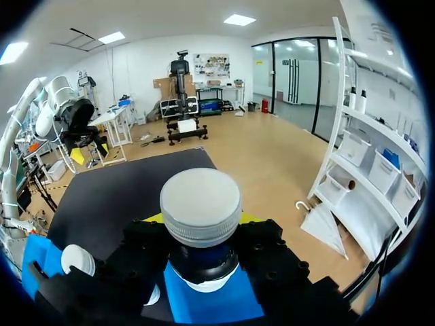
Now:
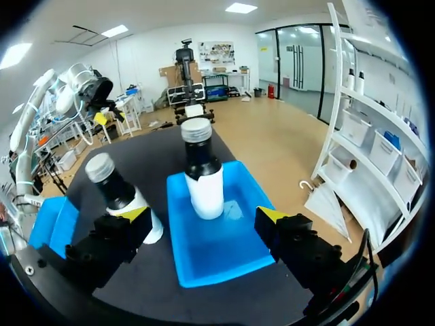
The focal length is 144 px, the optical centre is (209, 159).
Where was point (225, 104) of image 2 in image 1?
[219, 119]
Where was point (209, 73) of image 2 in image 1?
[203, 86]
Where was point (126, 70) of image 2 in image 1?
[120, 80]
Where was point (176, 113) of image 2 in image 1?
[168, 127]
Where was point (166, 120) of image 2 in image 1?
[158, 134]
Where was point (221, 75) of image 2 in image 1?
[215, 89]
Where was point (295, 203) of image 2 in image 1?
[291, 225]
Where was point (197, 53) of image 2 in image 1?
[192, 65]
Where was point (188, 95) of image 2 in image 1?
[181, 109]
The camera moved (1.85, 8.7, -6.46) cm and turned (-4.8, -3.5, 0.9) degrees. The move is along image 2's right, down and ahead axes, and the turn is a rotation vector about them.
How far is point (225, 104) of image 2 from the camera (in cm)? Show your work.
Match in image 1: (219, 119)
Lens distortion: small
With the camera's turn undone = (219, 119) rotated by (4.8, 3.5, -0.9) degrees = (228, 105)
Parallax in x = 228 - 225 = 3 px, too small to triangulate
Depth ≈ 334.1 cm
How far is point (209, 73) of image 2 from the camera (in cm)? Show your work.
Match in image 1: (203, 86)
Lens distortion: too large to triangulate
Depth ≈ 367.6 cm
